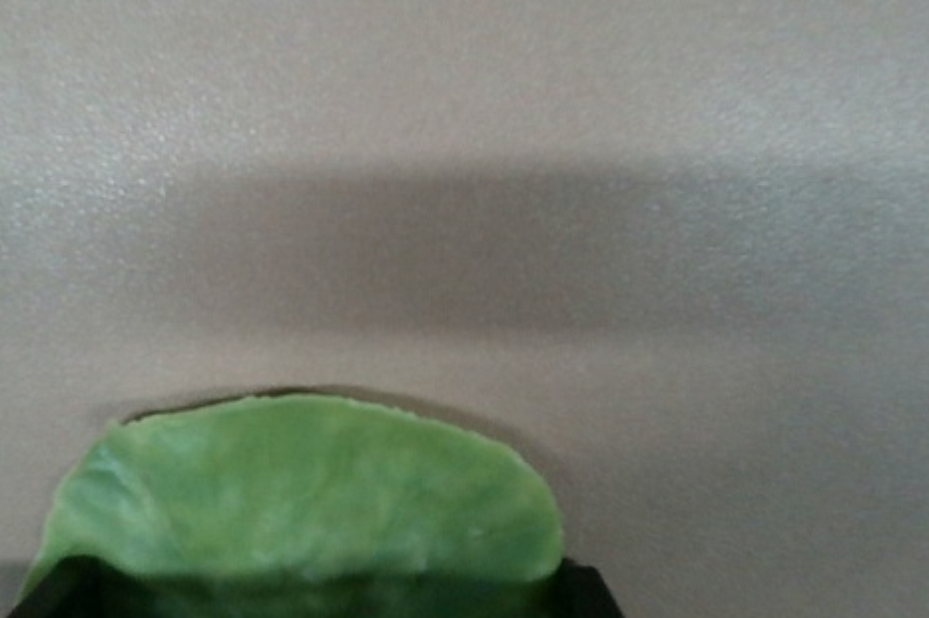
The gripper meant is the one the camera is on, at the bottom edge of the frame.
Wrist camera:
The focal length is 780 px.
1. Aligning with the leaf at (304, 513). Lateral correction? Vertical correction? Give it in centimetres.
0.3 cm to the left, then 2.8 cm up.
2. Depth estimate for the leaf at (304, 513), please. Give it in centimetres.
14.0 cm.
